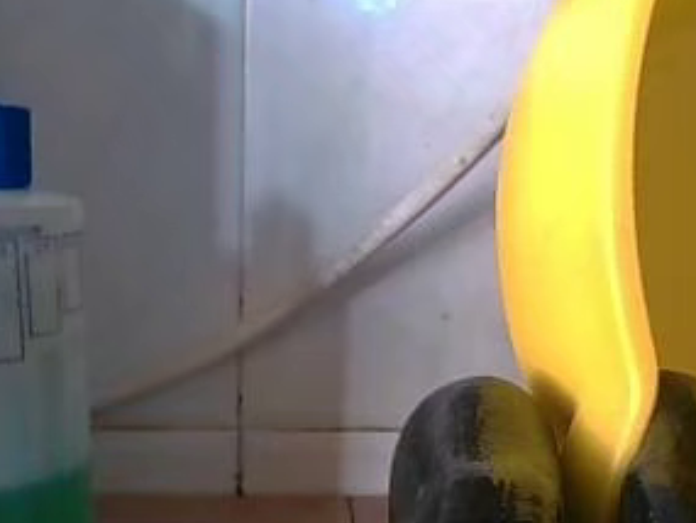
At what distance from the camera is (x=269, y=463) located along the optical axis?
1.662ft

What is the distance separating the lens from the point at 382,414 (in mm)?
508

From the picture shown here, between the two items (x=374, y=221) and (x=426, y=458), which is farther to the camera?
(x=374, y=221)

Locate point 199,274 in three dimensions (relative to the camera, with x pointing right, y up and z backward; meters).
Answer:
(-0.071, -0.008, -0.494)

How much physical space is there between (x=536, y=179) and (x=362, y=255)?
386mm

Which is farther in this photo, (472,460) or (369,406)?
(369,406)

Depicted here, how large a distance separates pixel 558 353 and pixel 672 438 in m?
0.02

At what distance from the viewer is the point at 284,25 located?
48.4 cm

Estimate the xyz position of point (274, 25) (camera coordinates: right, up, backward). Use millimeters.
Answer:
(-33, 109, -484)

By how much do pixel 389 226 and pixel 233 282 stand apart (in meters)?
0.08

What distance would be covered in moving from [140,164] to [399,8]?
143mm

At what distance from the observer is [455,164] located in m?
0.46

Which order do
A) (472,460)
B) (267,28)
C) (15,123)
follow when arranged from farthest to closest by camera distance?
(267,28) > (15,123) > (472,460)

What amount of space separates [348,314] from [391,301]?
23 millimetres

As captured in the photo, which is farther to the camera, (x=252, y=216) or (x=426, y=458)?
(x=252, y=216)

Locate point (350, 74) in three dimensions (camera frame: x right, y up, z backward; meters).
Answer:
(0.002, 0.089, -0.489)

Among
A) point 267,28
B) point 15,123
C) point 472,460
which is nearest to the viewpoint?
point 472,460

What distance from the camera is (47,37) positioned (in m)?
0.48

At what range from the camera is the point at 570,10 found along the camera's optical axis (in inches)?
4.25

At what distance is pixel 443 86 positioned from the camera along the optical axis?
492mm

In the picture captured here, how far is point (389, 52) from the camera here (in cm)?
48.8

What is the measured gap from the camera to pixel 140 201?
1.604 feet

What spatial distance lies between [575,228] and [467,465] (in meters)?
0.03
